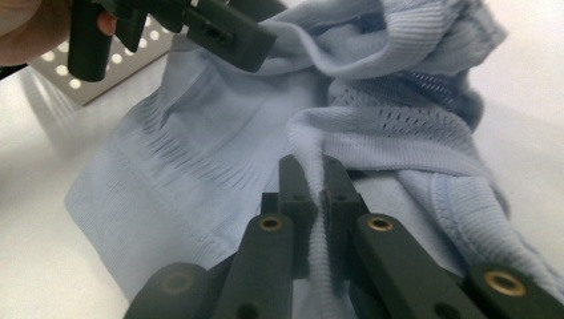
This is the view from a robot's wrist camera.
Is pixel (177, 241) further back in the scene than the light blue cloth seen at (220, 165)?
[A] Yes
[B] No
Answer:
B
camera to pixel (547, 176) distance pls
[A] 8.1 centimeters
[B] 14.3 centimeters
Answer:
B
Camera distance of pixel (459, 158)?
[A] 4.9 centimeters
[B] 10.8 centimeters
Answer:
B
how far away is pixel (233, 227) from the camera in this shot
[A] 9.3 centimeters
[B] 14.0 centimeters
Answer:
B
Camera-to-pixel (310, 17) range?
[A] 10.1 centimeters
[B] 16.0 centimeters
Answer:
B
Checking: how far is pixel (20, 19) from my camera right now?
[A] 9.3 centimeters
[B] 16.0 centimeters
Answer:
B
